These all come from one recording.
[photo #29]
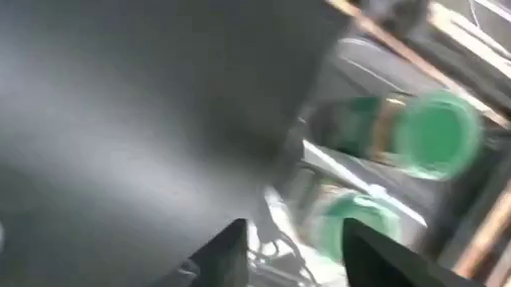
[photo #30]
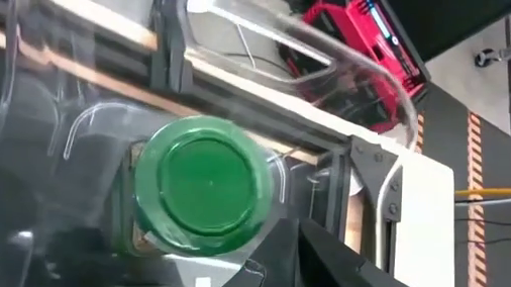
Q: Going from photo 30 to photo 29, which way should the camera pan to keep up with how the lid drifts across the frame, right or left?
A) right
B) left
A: A)
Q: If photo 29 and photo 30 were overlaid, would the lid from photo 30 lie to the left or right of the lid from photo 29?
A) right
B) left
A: B)
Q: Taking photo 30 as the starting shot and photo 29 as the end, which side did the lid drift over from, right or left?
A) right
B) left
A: B)
